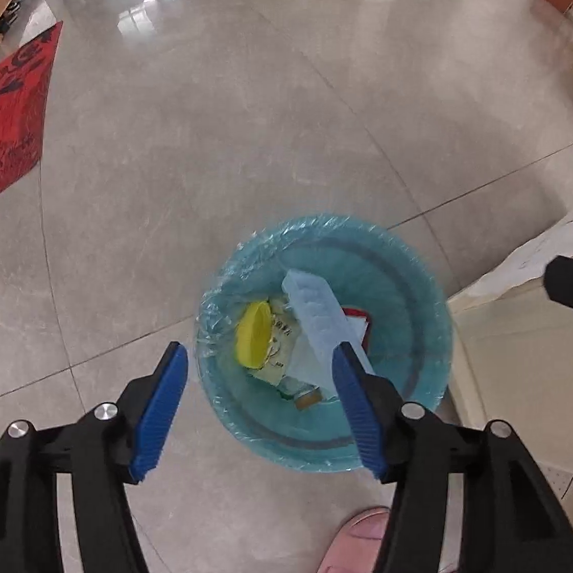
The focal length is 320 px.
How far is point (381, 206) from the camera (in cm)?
55.1
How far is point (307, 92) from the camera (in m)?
0.633
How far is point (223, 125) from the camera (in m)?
0.618
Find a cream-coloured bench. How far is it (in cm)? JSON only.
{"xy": [529, 325], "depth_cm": 29.7}
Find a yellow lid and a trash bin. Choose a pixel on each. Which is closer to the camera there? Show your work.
Yellow lid: pixel (255, 334), depth ≈ 36.5 cm
Trash bin: pixel (417, 284), depth ≈ 27.8 cm
Comparison: 27.8 < 36.5
Closer: trash bin
